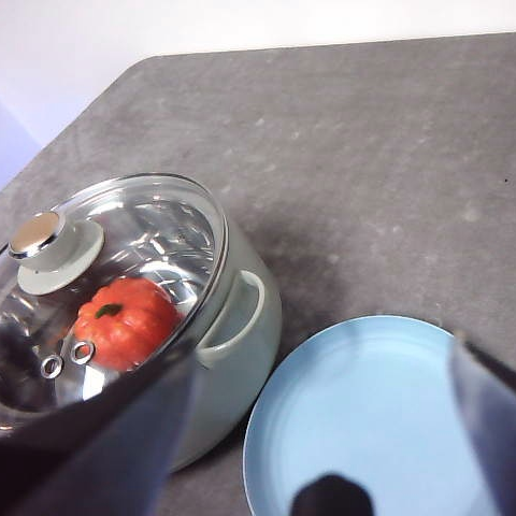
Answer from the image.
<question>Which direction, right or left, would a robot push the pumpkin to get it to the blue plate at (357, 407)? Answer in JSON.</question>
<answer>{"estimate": "right"}</answer>
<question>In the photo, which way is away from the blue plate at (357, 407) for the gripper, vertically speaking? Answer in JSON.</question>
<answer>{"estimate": "up"}</answer>
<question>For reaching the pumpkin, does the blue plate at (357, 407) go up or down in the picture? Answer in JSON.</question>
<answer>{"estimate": "up"}</answer>
